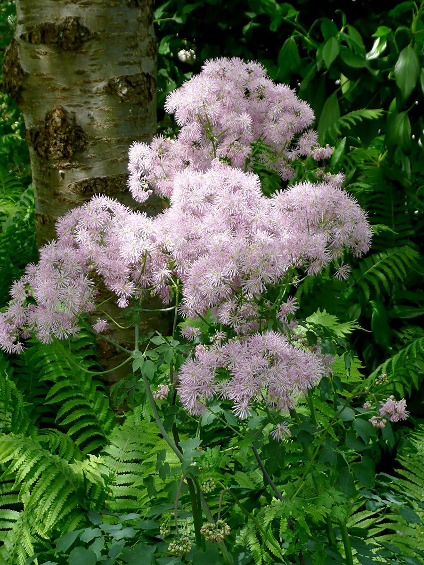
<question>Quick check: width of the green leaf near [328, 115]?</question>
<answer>0.026 meters.</answer>
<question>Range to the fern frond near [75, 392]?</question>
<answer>0.963 meters.</answer>
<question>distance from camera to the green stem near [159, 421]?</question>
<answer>0.679 meters.</answer>
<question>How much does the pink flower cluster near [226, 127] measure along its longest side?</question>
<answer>0.165 meters.</answer>
